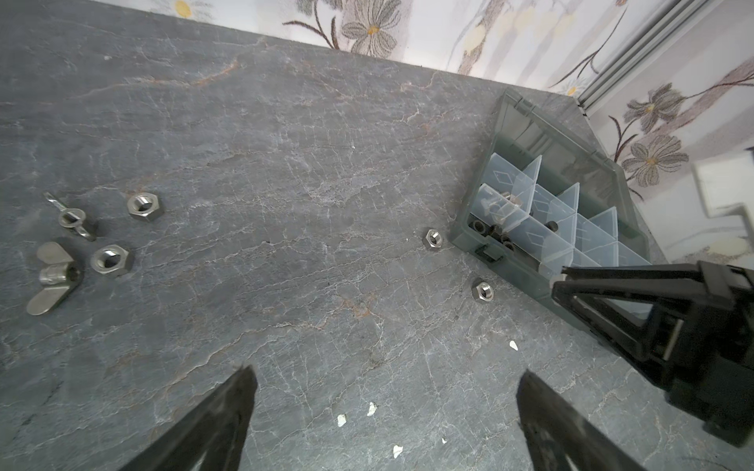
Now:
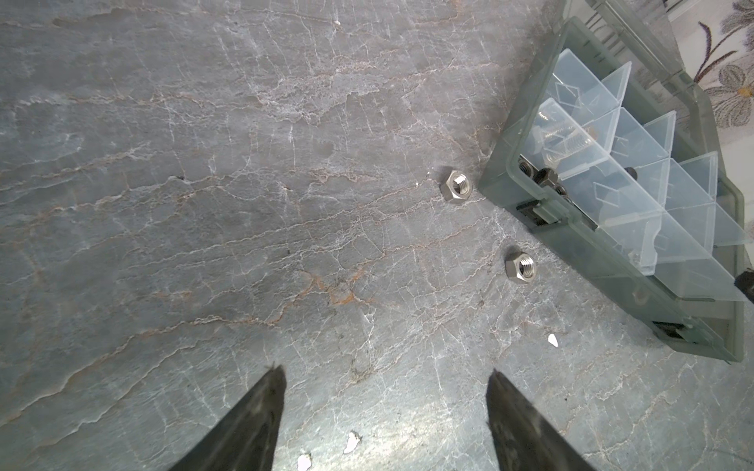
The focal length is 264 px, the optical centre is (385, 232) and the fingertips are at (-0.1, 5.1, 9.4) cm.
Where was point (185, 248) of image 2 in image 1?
[271, 282]
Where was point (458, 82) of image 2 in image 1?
[430, 174]
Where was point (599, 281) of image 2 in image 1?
[543, 301]
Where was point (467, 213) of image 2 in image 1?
[442, 256]
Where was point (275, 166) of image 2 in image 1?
[320, 233]
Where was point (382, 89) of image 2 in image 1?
[381, 183]
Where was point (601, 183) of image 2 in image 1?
[532, 233]
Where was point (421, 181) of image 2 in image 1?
[410, 237]
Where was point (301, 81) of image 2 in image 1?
[333, 182]
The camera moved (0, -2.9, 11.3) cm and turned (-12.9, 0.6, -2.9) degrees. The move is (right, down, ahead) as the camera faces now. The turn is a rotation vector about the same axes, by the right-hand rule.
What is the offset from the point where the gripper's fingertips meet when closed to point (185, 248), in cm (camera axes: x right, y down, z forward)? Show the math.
In image 1: (271, 282)
Lens distortion: small
Corrected for the turn = (271, 282) rotated by (12.9, -0.6, 2.9) degrees = (269, 216)
Parallax in x = 269 - 185 = 84 px
Pixels from centre = 269 - 385 = -116 px
Depth = (focal length * move right - pixels from centre * move ahead) / parallax = (264 * 0 - (-116) * 11.3) / 84 = (0 - (-1310.8)) / 84 = 1310.8 / 84 = 15.6 cm
Right of the camera = (x - centre x) * depth / focal length = (185 - 385) * 15.6 / 264 = -11.8 cm
Down from the camera = (y - centre y) * depth / focal length = (248 - 232) * 15.6 / 264 = 0.9 cm
From the fingertips = (right, down, depth) - fingertips = (-11.8, 0.9, 15.6) - (-0.1, 5.1, 9.4) = (-11.7, -4.2, 6.2) cm
Would the fingertips close on that exact spot? no
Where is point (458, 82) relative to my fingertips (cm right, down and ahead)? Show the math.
In image 1: (430, 174)
Lens distortion: small, but non-square pixels can throw off triangulation
Estimated depth ~ 25.8 cm
Right of the camera ~ 7.1 cm
Down from the camera ~ -13.8 cm
From the fingertips = (right, down, depth) - fingertips = (7.1, -13.8, 25.8) - (-0.1, 5.1, 9.4) = (7.2, -18.9, 16.4) cm
Would the fingertips close on that exact spot? no
